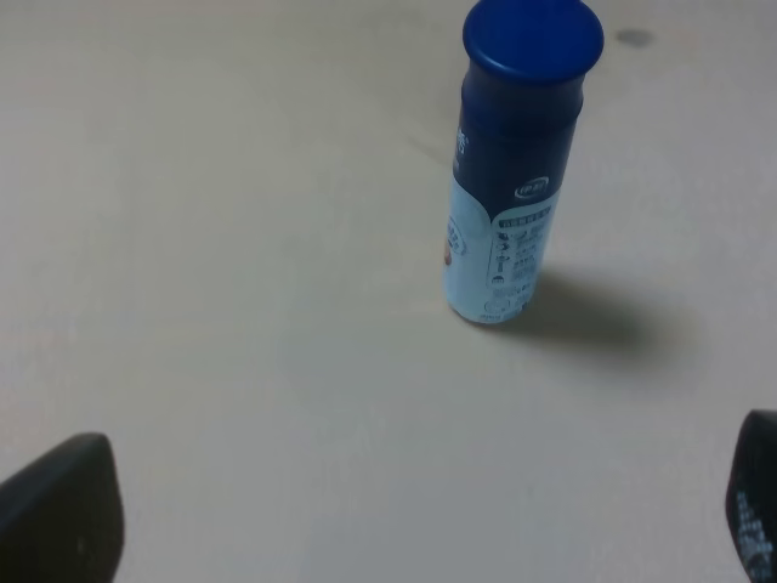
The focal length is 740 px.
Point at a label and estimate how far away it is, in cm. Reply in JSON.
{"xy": [492, 255], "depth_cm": 34.9}
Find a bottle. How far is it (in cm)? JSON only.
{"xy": [532, 49], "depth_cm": 26.0}
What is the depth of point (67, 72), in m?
0.506
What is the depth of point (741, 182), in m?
0.453
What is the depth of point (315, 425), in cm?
37.0
